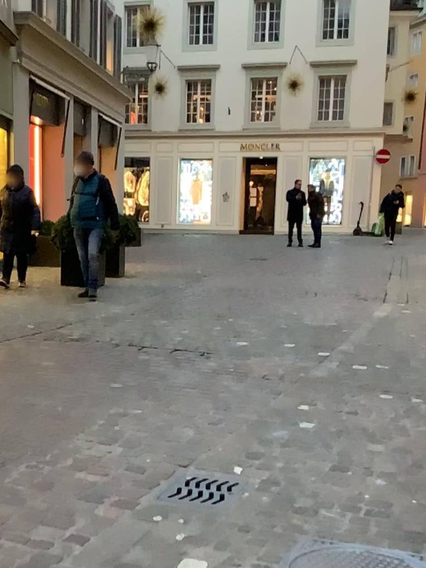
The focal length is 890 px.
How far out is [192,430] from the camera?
4.74 m

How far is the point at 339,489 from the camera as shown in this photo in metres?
3.90

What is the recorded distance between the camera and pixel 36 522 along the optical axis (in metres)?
3.33

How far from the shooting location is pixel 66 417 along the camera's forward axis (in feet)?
15.9
